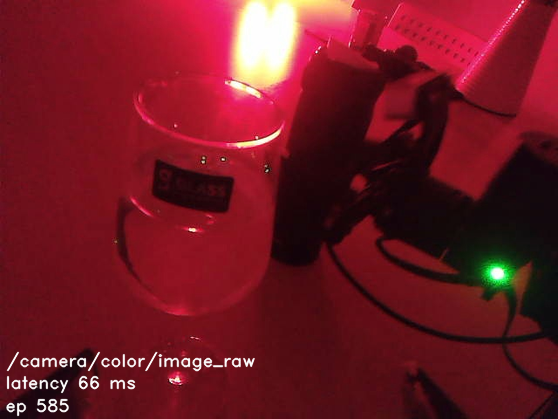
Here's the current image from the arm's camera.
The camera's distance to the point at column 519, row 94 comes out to 89.4cm.
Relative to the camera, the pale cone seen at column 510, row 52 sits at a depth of 85.1cm.
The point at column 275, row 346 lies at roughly 33.6cm from the camera.
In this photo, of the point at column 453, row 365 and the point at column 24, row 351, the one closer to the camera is the point at column 24, row 351.
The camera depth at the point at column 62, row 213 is 40.7cm.
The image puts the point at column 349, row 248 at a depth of 44.8cm.
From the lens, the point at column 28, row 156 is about 46.7cm away.
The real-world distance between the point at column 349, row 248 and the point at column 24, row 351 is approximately 31.3cm.
